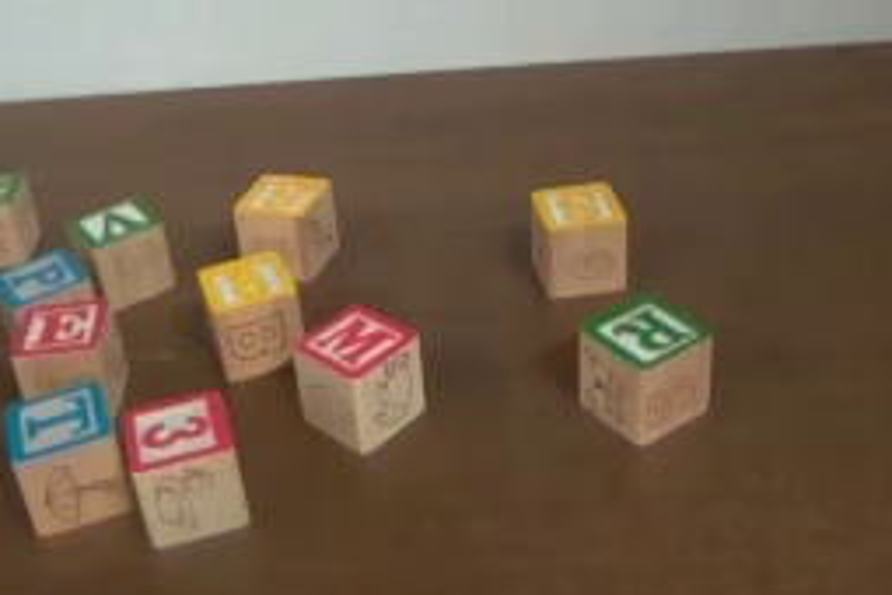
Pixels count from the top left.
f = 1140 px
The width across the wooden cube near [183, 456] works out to thirty millimetres.
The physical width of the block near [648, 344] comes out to thirty-nine millimetres.
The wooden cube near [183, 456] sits three hundred twenty-six millimetres from the camera.
